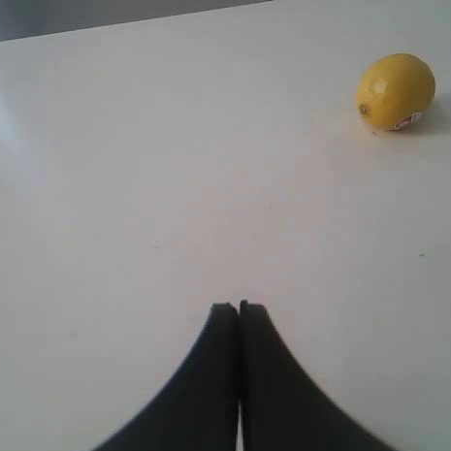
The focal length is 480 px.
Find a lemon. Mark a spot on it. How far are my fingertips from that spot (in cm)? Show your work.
Where the fingertips would meet: pixel (238, 338), depth ~ 12.0 cm
Lemon: pixel (397, 92), depth ~ 36.1 cm
Ahead = object depth - fingertip depth = 36.1 - 12.0 = 24.1 cm
Right of the fingertips ~ 12.3 cm
Down from the fingertips ~ -12.1 cm
Distance = sqrt(ahead**2 + right**2 + down**2) = sqrt(24.1**2 + 12.3**2 + (-12.1)**2) = 29.6 cm
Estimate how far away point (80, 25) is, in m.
1.05
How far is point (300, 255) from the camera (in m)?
0.30
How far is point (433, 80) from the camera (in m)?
0.38
